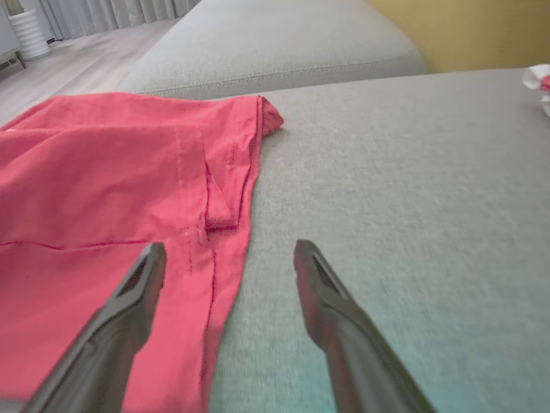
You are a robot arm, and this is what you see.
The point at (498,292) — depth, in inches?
Around 5.7 in.
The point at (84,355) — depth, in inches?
Around 2.4 in.
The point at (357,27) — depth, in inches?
Around 24.3 in.
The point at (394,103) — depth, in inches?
Around 11.5 in.
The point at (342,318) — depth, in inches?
Around 3.1 in.
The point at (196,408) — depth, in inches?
Around 4.2 in.
